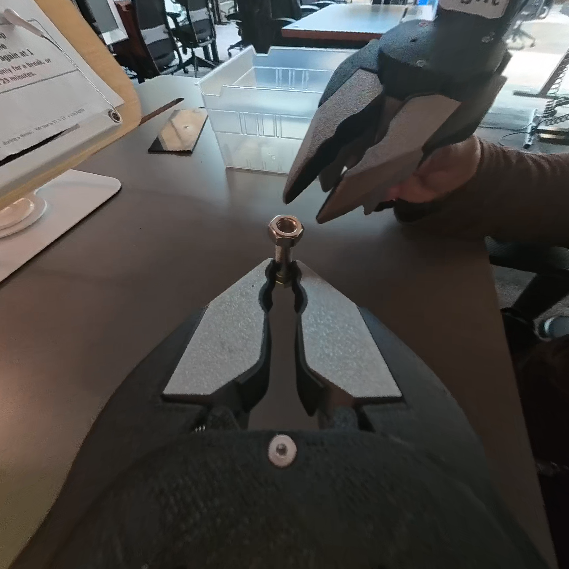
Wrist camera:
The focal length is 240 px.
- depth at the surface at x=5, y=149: 19.0 cm
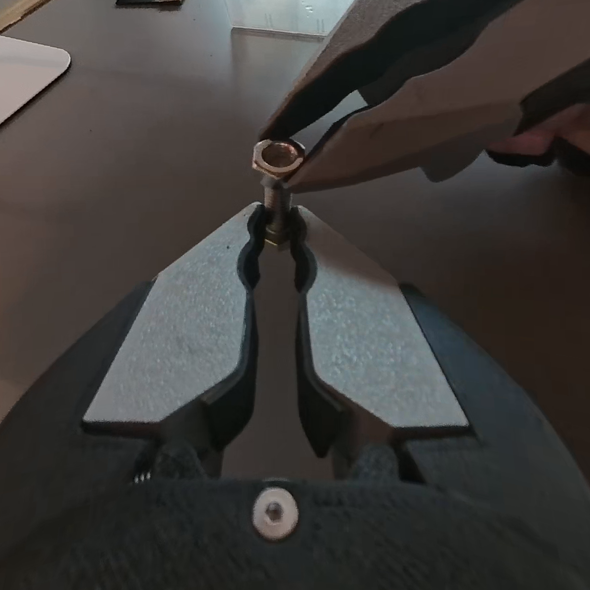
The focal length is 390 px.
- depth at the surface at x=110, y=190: 24.2 cm
